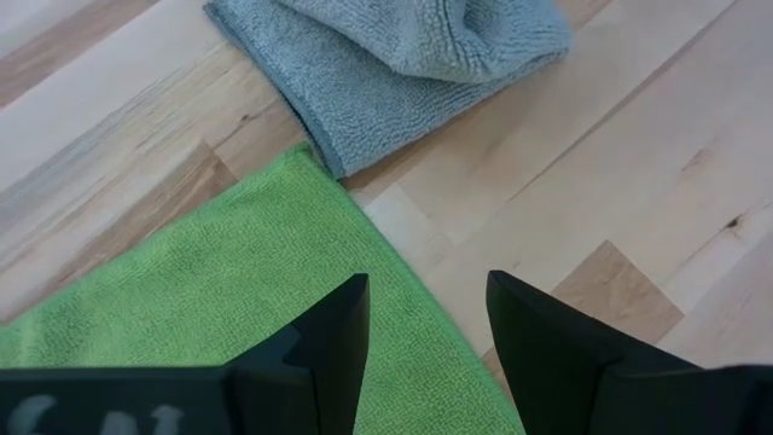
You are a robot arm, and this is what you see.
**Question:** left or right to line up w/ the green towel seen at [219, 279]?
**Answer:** left

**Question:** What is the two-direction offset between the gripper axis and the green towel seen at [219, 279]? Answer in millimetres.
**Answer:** left 91 millimetres, down 33 millimetres

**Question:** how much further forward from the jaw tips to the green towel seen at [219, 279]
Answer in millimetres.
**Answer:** 66 millimetres

